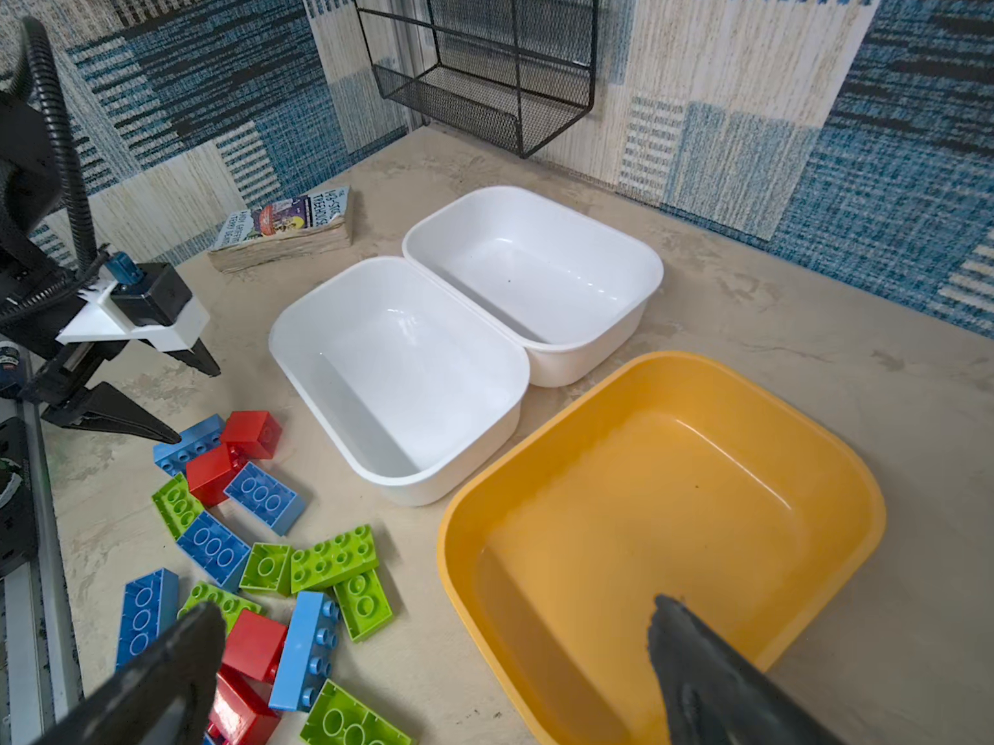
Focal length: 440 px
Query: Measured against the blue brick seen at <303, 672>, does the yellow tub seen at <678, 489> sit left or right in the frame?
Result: right
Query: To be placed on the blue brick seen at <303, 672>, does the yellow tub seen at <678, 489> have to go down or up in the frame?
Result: down
